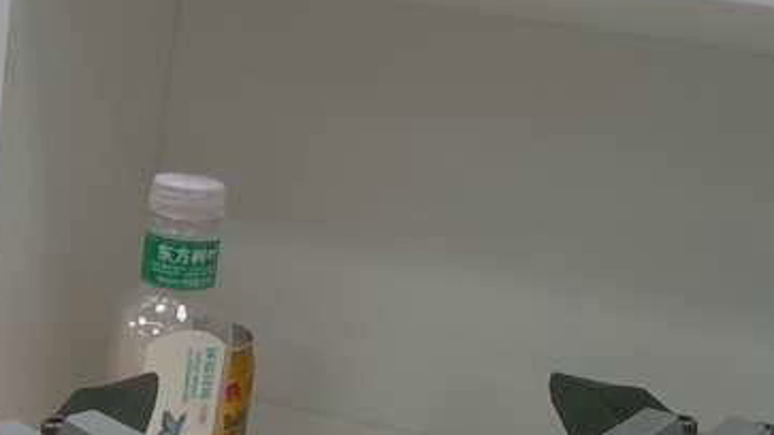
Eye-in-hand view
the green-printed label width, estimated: 0.027 m.
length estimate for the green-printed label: 0.038 m.
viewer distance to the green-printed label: 0.445 m.
